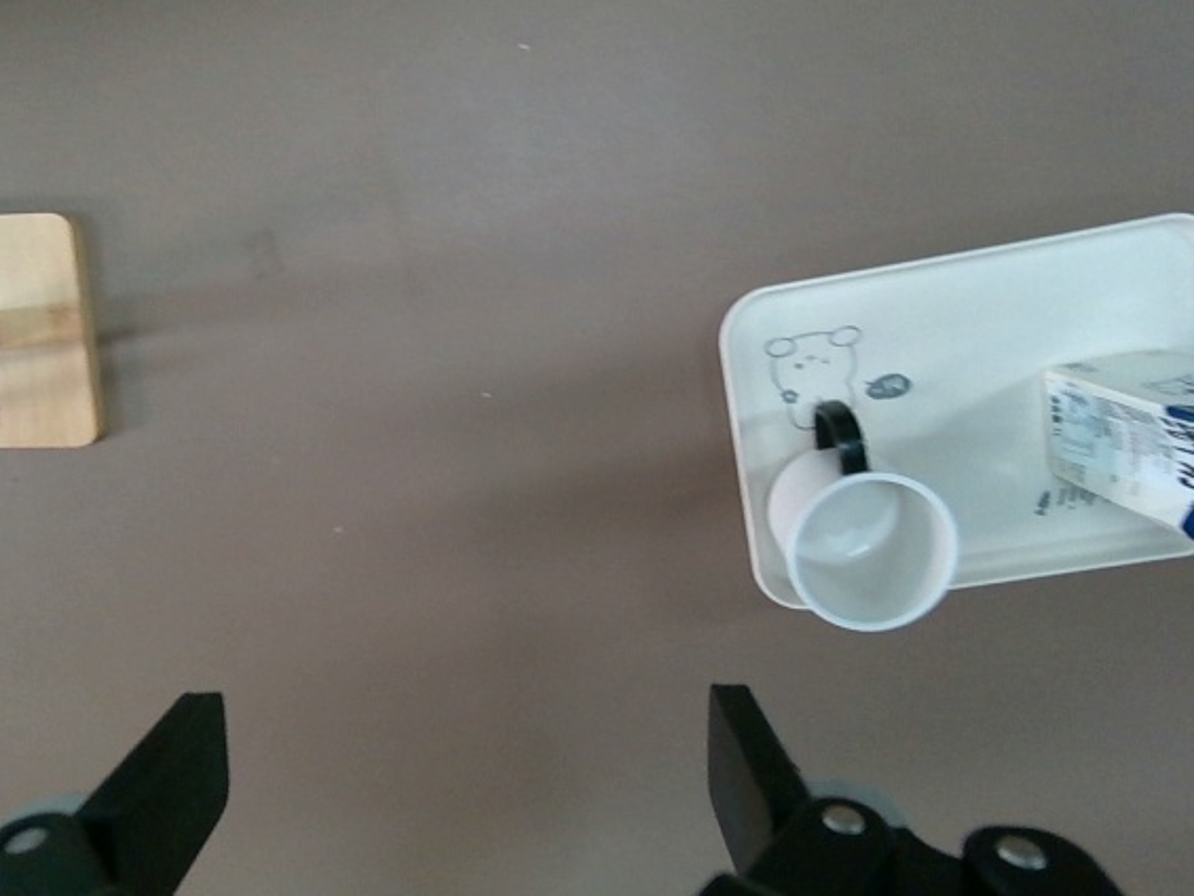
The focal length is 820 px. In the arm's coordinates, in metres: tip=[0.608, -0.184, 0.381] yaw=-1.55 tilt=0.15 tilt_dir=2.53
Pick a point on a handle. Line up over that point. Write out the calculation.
Handle: pixel (835, 421)
Going straight down, the gripper lands at: (560, 370)
Gap right in the image ≈ 0.168 m
Gap up in the image ≈ -0.025 m
Image right, in the arm's axes = (cos(yaw), sin(yaw)) = (cos(-1.55), sin(-1.55)) = (0.021, -1.000)
Image up, in the arm's axes = (-sin(yaw), cos(yaw)) = (1.000, 0.021)
Move = gap right × image right + gap up × image up = 0.168 × (0.021, -1.000) + (-0.025) × (1.000, 0.021) = (-0.021, -0.169) m
Goal = tip + move = (0.608, -0.184) + (-0.021, -0.169) = (0.587, -0.353) m
Distance to move = √((-0.021)² + (-0.169)²) = 0.170 m
Lined up already (within 0.02 m)? 0.170 ≥ 0.02, so no
